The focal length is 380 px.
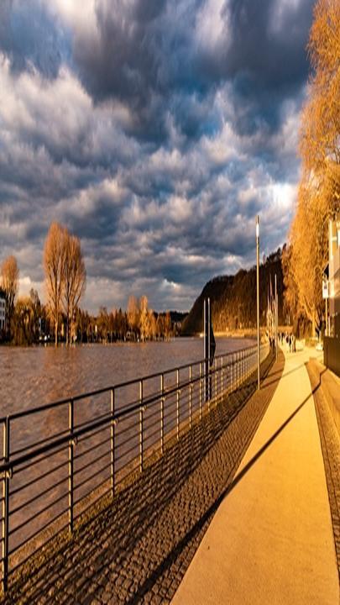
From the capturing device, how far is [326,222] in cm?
1633

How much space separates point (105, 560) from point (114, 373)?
19764 millimetres

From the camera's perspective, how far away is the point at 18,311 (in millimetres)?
66625

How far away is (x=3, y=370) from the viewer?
24906mm

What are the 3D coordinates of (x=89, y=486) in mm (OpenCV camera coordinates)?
(-1275, 2901, 6082)

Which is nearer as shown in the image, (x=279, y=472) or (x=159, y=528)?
(x=159, y=528)

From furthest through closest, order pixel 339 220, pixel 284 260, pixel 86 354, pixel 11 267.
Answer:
pixel 11 267
pixel 86 354
pixel 284 260
pixel 339 220

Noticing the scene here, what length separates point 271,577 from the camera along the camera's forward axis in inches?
116

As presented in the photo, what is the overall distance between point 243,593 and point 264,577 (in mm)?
263

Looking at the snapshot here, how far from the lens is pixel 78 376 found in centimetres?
2167

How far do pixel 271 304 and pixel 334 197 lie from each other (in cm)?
4015

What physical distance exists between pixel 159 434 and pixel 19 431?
11.6 feet

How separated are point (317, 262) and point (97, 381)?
15.7 metres

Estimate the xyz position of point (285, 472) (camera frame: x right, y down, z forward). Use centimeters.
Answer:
(154, 228, 516)

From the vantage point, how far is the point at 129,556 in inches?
126

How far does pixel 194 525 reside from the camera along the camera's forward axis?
3.72 metres

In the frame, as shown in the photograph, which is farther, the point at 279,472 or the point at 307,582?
the point at 279,472

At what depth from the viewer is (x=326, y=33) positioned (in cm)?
885

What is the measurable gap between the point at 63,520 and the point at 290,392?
908cm

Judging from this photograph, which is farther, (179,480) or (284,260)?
(284,260)

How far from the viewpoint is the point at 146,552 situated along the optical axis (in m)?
3.26

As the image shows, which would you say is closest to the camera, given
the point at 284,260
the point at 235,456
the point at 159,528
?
the point at 159,528

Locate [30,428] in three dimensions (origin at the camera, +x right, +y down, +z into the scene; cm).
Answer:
(-353, 320, 975)
